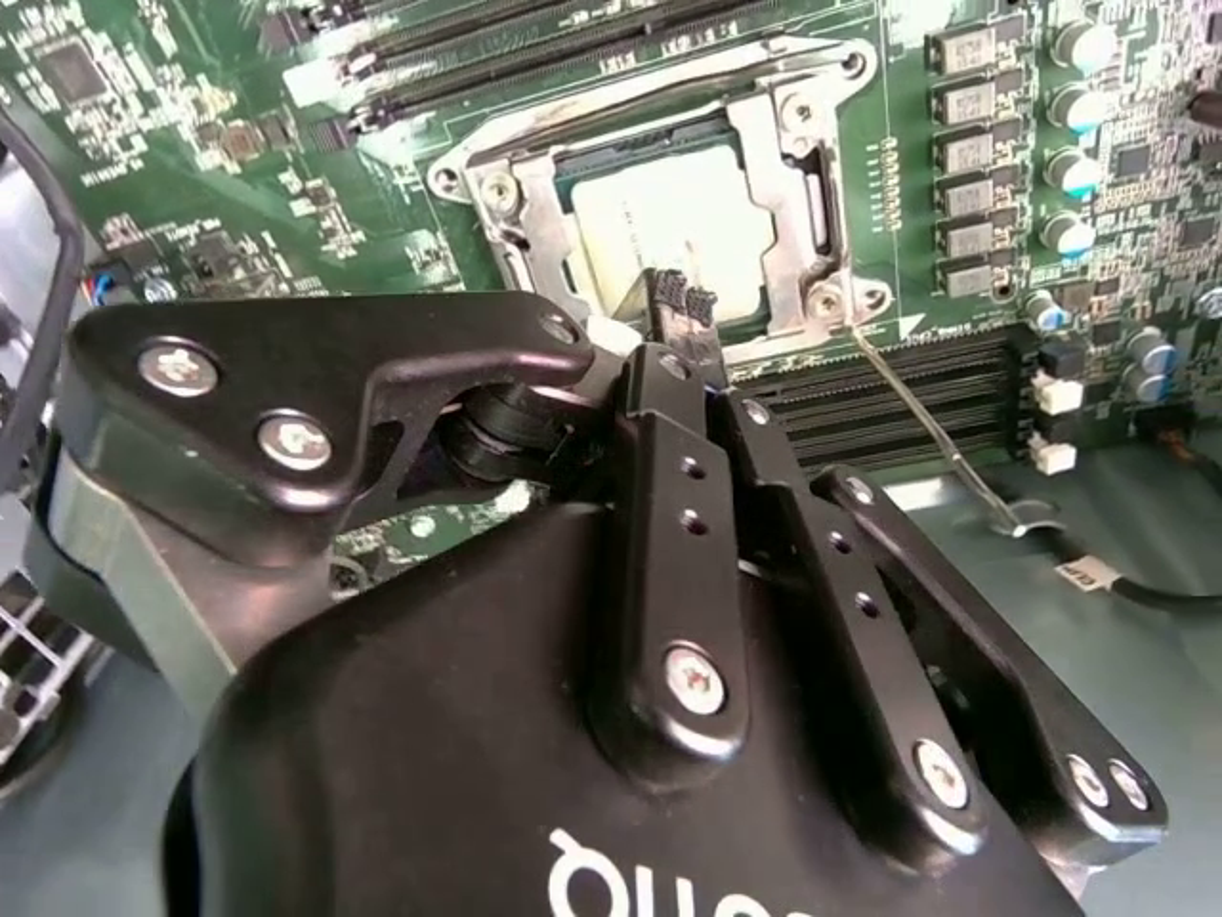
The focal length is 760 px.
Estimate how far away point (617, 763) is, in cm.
6.5
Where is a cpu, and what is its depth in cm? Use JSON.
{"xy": [659, 214], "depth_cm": 17.7}
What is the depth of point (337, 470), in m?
0.074
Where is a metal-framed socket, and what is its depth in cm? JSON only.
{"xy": [793, 180], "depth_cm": 17.2}
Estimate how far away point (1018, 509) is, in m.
0.212
